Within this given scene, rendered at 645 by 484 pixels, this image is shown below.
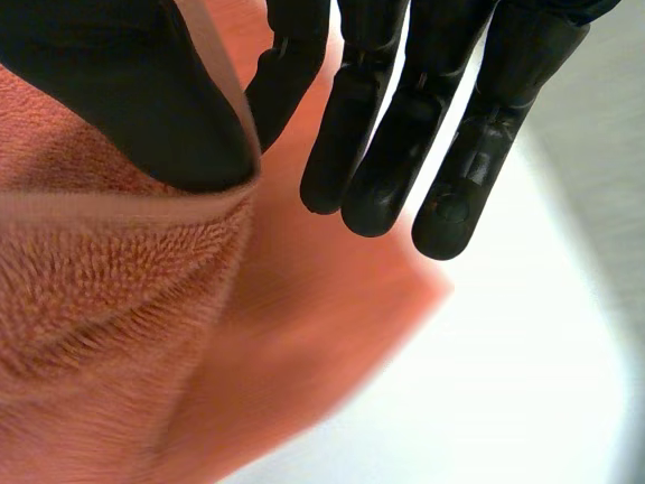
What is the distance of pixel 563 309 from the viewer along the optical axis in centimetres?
49.3

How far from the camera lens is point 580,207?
0.57m

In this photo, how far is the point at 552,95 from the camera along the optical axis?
58.1cm

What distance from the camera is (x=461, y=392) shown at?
38.4 cm

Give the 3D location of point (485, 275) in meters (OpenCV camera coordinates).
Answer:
(0.159, 0.032, 0.436)

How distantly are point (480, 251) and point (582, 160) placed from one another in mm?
258

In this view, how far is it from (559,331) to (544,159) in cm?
21.6

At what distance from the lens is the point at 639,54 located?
1.680 feet

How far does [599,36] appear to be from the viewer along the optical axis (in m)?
0.53

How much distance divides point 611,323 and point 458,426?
0.29 meters

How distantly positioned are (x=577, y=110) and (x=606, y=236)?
0.558ft

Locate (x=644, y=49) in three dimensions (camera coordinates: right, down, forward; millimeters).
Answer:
(363, -217, 509)

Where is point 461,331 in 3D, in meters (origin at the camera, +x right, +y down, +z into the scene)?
(0.125, 0.080, 0.399)

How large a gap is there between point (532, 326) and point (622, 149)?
0.883ft

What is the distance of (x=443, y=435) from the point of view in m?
0.36

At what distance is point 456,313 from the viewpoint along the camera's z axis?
15.77 inches

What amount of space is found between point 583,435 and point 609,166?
327 mm

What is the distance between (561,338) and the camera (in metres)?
0.48
